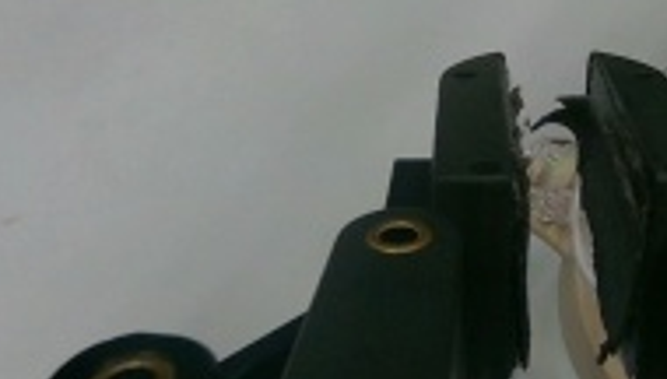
Which one is farther, camera-wise: the surface at (x=349, y=110) or the surface at (x=433, y=184)?
Answer: The surface at (x=349, y=110)
Which one is farther, camera-wise: the surface at (x=240, y=268) or the surface at (x=616, y=170)?
Answer: The surface at (x=240, y=268)
Which one is farther, camera-wise: the surface at (x=415, y=257) or the surface at (x=43, y=314)?
Answer: The surface at (x=43, y=314)
Can you estimate how far the surface at (x=43, y=314) is from the surface at (x=349, y=110)?
Answer: Around 4.8 inches
From where this photo was taken, how far away is the surface at (x=8, y=331)?
Answer: Around 10.4 inches
I want to know how far the surface at (x=616, y=170) is from the surface at (x=240, y=268).
Answer: Around 7.6 inches
